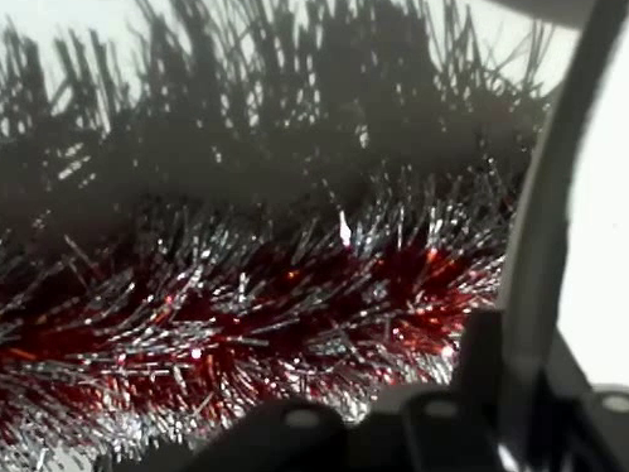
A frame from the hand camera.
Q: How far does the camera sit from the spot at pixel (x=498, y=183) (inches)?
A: Approximately 12.4 inches
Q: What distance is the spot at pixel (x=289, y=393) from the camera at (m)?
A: Approximately 0.323 meters
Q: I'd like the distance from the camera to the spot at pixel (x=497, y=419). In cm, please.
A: Approximately 12.9 centimeters
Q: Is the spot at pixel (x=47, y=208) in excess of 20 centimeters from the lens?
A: Yes
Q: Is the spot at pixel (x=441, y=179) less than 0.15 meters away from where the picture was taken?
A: No
